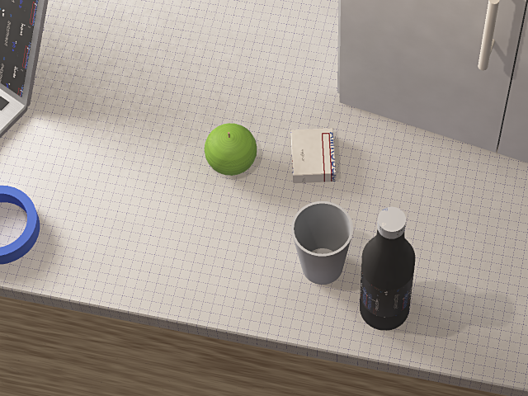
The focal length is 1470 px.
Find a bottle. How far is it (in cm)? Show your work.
Pixel: (387, 273)
Edges: (361, 266), (413, 271)
Span in the image = sqrt((413 - 361)**2 + (271 - 266)**2) = 52 px
Actual span ~ 5.8 cm
Depth = focal length * actual span / span in the image = 1470 * 5.8 / 52 = 164.0 cm
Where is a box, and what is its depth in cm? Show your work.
Pixel: (313, 155)
Edges: (312, 128), (314, 181)
Span in the image = sqrt((314 - 312)**2 + (181 - 128)**2) = 53 px
Actual span ~ 7.0 cm
Depth = focal length * actual span / span in the image = 1470 * 7.0 / 53 = 194.2 cm
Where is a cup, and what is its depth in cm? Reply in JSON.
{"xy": [322, 238], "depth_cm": 179.1}
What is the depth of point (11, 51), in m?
1.88
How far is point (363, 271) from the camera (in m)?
1.66
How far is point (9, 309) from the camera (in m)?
2.65
